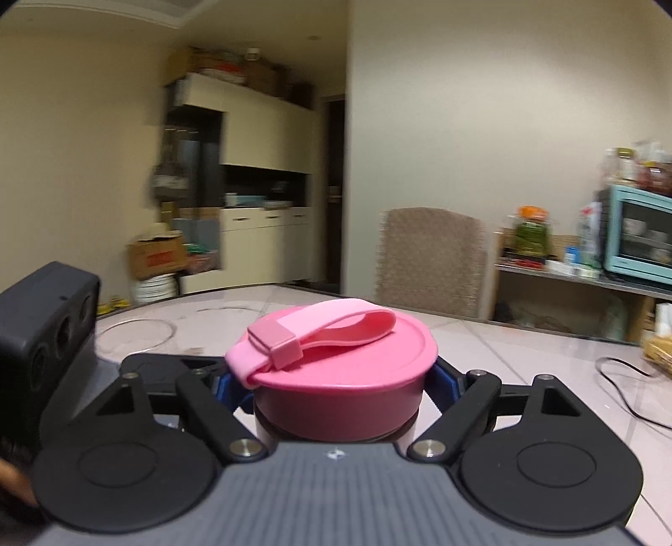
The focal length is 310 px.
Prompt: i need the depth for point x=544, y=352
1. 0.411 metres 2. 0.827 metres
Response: 1

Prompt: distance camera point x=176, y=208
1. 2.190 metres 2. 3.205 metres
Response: 1

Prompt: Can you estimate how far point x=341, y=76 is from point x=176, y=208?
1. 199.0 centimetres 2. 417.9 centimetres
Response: 1

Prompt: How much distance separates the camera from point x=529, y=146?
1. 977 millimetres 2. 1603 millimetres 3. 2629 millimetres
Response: 1

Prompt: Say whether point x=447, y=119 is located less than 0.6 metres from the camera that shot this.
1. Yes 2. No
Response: 2

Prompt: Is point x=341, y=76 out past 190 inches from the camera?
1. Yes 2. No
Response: 2

